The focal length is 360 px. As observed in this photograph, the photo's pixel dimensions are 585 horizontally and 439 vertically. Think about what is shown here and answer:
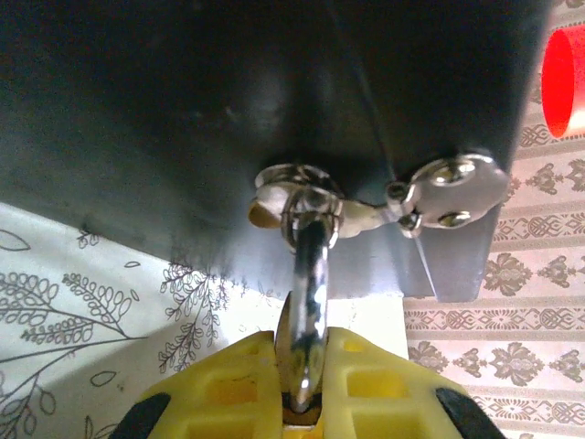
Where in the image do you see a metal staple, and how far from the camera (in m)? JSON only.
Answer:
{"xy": [297, 187], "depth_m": 0.058}

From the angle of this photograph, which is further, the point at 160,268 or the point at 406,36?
the point at 160,268

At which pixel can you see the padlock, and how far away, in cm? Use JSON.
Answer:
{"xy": [309, 274], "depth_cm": 6.1}

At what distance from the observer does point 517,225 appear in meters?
0.552

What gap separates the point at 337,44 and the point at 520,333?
25.51 inches

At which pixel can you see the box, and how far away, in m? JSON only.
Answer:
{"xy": [183, 110], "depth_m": 0.047}

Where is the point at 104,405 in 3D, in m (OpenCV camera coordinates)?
(-0.044, 0.043, 0.081)

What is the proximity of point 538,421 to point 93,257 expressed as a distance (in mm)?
688

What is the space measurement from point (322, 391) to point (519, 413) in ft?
2.137

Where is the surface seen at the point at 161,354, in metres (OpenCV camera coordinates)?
(-0.038, 0.038, 0.099)

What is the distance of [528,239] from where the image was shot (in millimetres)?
547

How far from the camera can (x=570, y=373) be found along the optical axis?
1.724ft

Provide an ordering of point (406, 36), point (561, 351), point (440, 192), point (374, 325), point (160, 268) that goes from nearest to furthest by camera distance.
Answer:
point (406, 36), point (440, 192), point (160, 268), point (374, 325), point (561, 351)

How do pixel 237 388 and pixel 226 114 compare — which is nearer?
pixel 226 114

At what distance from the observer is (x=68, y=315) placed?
0.076 meters

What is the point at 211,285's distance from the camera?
0.123 m

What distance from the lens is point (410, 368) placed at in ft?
0.231

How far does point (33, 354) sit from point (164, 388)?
27mm

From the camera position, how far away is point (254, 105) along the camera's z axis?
45 mm

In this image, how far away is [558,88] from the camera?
289 mm

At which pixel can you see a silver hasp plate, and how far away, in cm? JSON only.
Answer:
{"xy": [448, 187], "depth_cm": 5.6}
